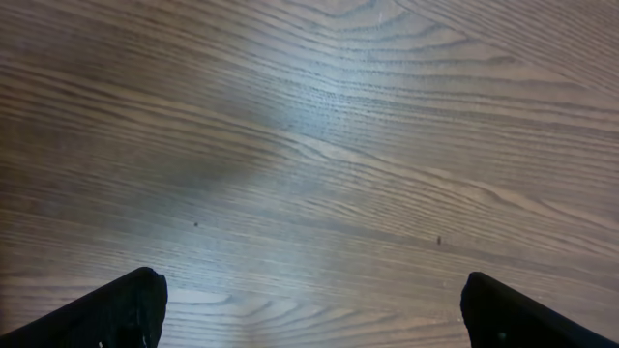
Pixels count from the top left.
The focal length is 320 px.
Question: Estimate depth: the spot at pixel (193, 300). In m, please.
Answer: 0.288

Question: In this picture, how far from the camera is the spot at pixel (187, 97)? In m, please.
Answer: 0.240

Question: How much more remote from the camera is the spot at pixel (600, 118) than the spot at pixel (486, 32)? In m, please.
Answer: 0.053

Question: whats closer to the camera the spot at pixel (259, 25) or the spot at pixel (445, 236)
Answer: spot at pixel (259, 25)

